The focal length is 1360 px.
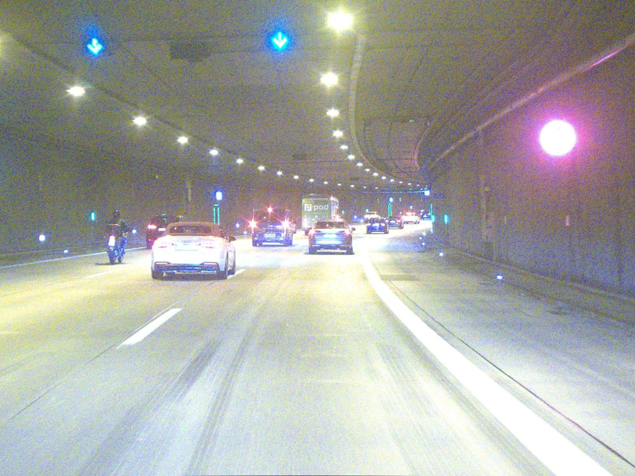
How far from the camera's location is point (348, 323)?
19176 mm

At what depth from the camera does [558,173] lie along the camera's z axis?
30.0 meters

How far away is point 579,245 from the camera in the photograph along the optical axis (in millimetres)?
27737

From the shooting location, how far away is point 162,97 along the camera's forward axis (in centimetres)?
3981

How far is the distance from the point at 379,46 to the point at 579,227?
5745mm

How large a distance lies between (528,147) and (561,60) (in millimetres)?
9170

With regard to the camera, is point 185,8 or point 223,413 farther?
point 185,8

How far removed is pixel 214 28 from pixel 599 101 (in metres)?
7.33

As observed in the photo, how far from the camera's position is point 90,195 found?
193 feet

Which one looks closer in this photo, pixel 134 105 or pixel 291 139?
pixel 134 105

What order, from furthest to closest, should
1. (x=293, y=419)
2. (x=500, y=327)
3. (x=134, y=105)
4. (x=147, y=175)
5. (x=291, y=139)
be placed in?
(x=147, y=175), (x=291, y=139), (x=134, y=105), (x=500, y=327), (x=293, y=419)

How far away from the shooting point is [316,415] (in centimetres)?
1042

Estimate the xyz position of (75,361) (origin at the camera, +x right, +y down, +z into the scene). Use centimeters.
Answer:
(-249, 126, 1398)

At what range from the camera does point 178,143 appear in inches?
2538

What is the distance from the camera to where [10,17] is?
24.5 m

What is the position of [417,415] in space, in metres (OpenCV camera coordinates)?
(0.77, 1.35, 10.44)

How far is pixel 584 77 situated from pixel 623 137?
195 cm

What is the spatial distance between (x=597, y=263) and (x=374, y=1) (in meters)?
6.68

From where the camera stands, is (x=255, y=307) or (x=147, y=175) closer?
(x=255, y=307)

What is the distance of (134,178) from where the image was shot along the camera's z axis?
227ft

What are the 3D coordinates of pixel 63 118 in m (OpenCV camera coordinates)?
(-8.82, -4.12, 47.09)

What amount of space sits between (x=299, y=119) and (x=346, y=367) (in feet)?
122

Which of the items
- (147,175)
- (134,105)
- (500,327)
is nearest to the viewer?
(500,327)
